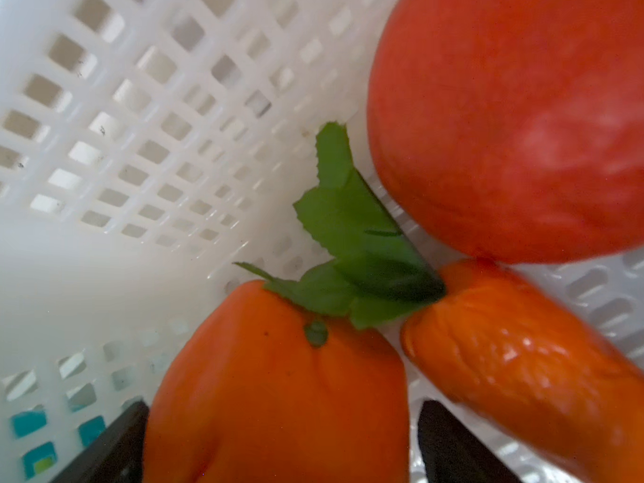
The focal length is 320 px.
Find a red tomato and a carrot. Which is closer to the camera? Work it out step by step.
Red tomato: pixel (547, 107), depth: about 5.0 cm
Carrot: pixel (506, 353), depth: about 7.5 cm
Compare the depths: 5.0 < 7.5
Closer: red tomato
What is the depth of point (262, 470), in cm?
6.4
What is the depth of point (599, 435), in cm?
7.1
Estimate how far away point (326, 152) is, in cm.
11.1
